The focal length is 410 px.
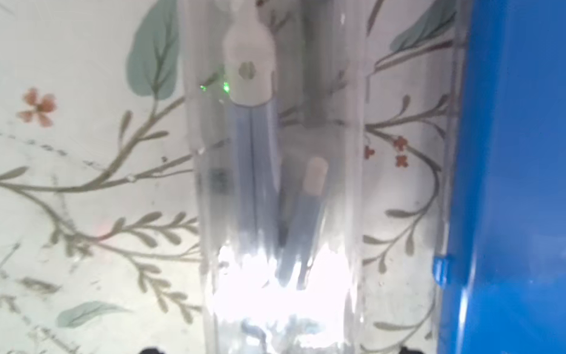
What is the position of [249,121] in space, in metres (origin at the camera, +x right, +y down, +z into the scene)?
(-0.010, -0.016, 0.118)

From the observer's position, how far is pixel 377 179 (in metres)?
0.125

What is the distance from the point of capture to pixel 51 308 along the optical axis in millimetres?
137

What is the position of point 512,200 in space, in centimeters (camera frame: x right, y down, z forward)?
(6.2, 0.5, 11.0)

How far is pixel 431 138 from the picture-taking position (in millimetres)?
121

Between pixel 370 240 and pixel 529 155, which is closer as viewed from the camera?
pixel 529 155

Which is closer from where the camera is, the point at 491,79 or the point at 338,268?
the point at 491,79

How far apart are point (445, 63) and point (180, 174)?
83mm

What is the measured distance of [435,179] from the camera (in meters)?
0.125

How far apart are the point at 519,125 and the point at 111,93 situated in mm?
111

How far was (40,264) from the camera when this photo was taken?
13.2 centimetres

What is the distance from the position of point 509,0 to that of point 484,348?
0.300 ft

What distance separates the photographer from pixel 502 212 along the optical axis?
4.37 inches

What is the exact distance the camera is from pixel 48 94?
0.115 metres

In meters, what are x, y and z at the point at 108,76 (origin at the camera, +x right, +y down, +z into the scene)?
(-0.050, -0.027, 0.113)

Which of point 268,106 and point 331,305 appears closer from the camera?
point 268,106

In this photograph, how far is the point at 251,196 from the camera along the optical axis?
0.125 m

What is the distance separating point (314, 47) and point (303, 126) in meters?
0.021

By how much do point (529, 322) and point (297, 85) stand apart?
0.093 meters

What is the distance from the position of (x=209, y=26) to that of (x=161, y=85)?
0.069 feet

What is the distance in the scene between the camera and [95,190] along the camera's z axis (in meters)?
0.124
